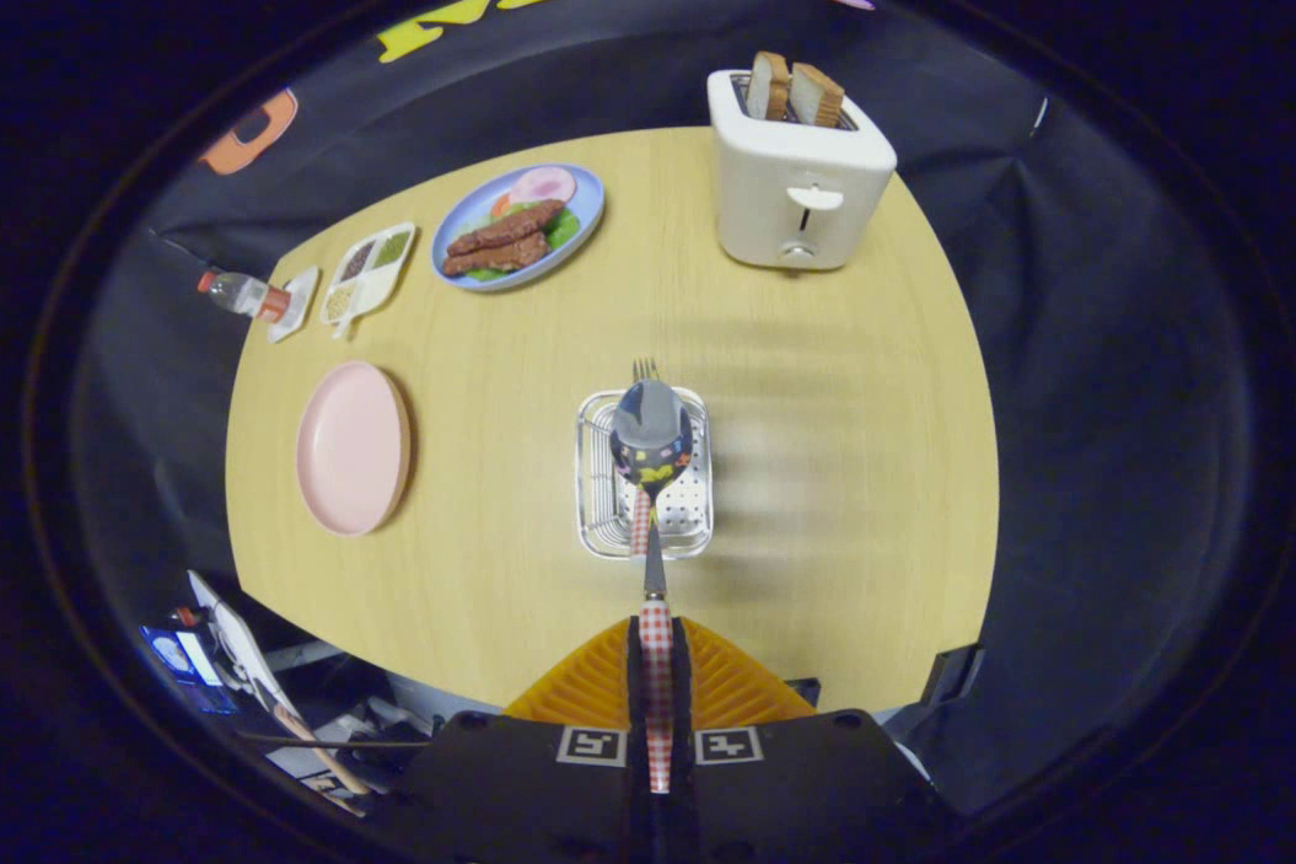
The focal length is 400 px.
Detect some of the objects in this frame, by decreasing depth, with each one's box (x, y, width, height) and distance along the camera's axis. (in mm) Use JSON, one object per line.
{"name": "pink plate", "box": [296, 361, 113, 175], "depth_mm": 352}
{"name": "green lettuce leaf", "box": [464, 203, 117, 78], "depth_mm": 344}
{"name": "pink ham slice", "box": [510, 166, 66, 38], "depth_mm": 340}
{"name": "blue plate", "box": [429, 163, 175, 130], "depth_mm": 340}
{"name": "brown grilled meat", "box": [443, 231, 106, 46], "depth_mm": 317}
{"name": "brown grilled meat", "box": [447, 199, 117, 58], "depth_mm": 316}

